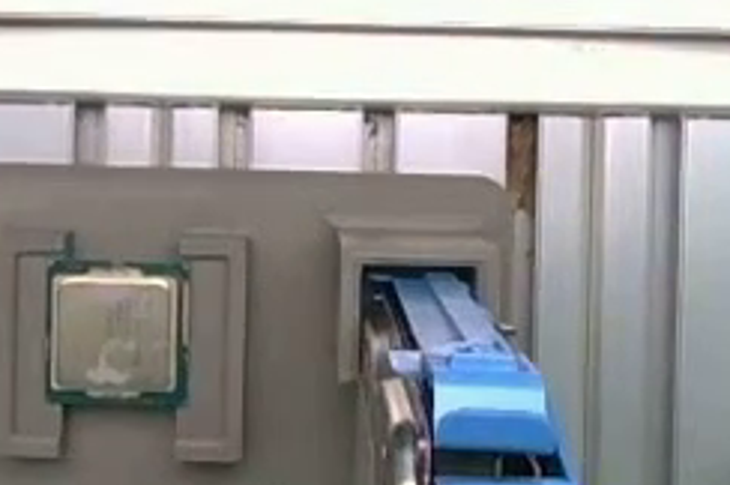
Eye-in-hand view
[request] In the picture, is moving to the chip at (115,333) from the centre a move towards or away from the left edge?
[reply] Towards.
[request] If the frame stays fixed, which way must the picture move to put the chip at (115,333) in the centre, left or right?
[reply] Right.
